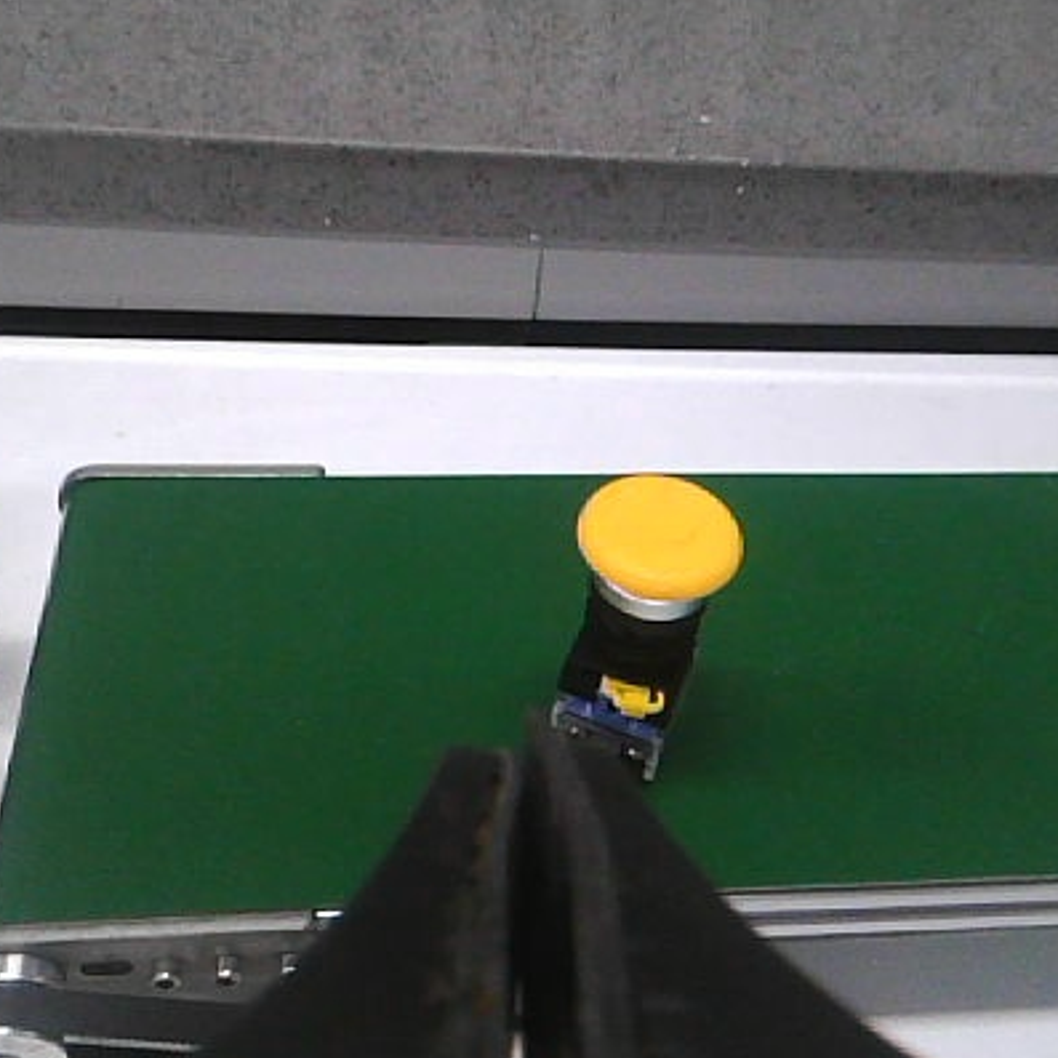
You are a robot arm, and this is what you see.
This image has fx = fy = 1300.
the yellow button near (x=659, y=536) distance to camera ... 30.8 centimeters
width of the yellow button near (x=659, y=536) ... 3.8 centimeters
